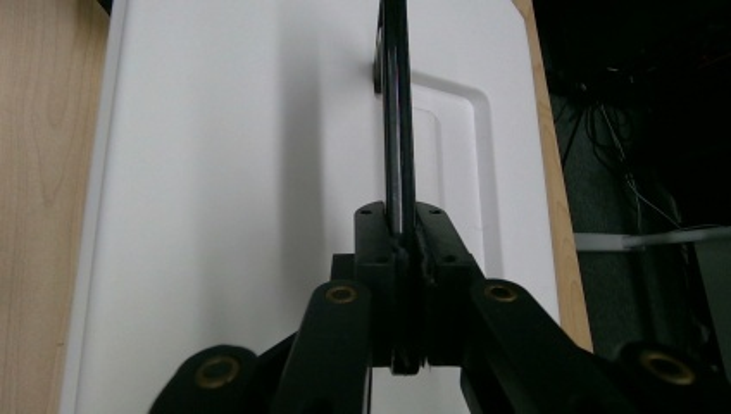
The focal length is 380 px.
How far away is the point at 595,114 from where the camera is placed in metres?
1.596

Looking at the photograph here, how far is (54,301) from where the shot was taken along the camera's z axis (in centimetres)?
21.8

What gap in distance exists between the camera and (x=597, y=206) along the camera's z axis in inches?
59.00

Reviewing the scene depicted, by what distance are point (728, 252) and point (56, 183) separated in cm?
172.6

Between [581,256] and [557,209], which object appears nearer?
[557,209]

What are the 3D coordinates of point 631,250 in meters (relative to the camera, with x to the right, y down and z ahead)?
(1.094, 0.175, 1.516)

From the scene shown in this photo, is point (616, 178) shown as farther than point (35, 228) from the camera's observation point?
Yes

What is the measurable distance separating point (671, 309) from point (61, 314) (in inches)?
81.56

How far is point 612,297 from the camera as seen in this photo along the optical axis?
56.45 inches

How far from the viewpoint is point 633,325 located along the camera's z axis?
4.802 ft

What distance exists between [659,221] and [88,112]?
6.699 feet

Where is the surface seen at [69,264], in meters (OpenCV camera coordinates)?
(-0.178, 0.034, 0.224)

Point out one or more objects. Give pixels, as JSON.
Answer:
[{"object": "thin black handle", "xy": [393, 104]}, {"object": "lid", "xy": [233, 173]}]

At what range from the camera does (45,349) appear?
0.700ft

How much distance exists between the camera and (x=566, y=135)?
4.892ft

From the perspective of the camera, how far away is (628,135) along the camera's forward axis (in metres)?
1.677

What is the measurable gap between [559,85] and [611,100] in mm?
306
